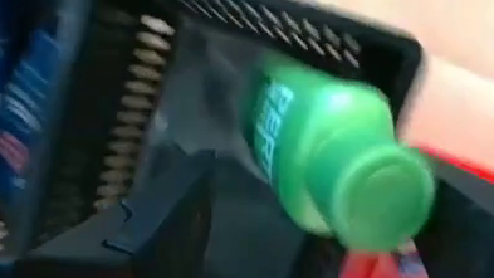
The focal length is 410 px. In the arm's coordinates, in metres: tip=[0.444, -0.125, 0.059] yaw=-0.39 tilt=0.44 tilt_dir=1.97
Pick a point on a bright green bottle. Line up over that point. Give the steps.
Bright green bottle: pixel (334, 160)
Spot straight below the gripper: (316, 172)
Gap right in the picture ≈ 0.009 m
Gap up in the picture ≈ 0.009 m
Picture right, in the arm's axes = (cos(yaw), sin(yaw)) = (cos(-0.39), sin(-0.39)) = (0.925, -0.380)
Picture up, in the arm's axes = (-sin(yaw), cos(yaw)) = (0.380, 0.925)
Move = gap right × picture right + gap up × picture up = 0.009 × (0.925, -0.380) + 0.009 × (0.380, 0.925) = (0.012, 0.005) m
Target = tip + move = (0.444, -0.125) + (0.012, 0.005) = (0.456, -0.120) m
Distance to move = √(0.012² + 0.005²) = 0.013 m
Lined up already (within 0.02 m)? 0.013 < 0.02, so yes
